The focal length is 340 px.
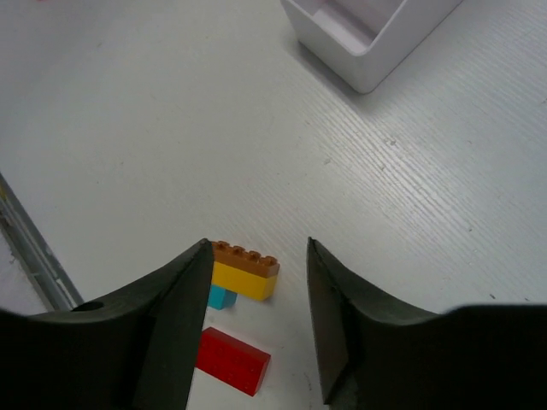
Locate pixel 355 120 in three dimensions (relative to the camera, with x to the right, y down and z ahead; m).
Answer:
(0.070, -0.077, 0.289)

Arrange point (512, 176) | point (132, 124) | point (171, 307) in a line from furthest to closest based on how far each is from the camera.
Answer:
point (132, 124) → point (512, 176) → point (171, 307)

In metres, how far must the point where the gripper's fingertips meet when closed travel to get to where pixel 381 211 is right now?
0.16

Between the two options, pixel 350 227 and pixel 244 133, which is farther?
pixel 244 133

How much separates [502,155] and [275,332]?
0.767 feet

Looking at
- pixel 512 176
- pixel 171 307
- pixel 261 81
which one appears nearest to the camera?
pixel 171 307

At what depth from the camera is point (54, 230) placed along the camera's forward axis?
1.251 ft

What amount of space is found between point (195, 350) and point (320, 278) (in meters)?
0.05

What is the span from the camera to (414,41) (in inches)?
10.36

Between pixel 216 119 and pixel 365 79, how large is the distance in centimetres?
14.6

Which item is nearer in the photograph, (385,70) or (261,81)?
(385,70)

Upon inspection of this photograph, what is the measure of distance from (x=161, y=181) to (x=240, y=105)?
11.2cm

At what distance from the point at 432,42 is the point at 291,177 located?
16.2 cm

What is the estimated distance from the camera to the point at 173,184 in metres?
0.34

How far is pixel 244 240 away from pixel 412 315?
24.7 centimetres

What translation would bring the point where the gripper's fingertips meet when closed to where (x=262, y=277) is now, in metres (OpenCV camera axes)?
(-0.003, 0.038, 0.122)

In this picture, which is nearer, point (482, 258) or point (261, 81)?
point (482, 258)

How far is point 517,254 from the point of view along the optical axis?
0.25 metres

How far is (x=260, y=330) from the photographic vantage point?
0.983ft

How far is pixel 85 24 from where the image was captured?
38.9cm

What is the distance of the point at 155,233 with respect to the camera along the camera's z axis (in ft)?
1.12

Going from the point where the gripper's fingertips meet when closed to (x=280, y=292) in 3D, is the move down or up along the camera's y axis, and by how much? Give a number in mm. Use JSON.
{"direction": "down", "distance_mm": 56}

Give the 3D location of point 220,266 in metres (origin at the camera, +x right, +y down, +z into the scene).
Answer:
(-0.045, 0.048, 0.283)

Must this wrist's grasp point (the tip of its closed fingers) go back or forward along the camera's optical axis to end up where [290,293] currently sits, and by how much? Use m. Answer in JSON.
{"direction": "forward", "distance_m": 0.145}

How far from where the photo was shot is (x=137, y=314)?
0.07 metres

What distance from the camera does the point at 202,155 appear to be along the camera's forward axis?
0.33m

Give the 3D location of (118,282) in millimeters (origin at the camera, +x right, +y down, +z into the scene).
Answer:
(-163, 76, 350)
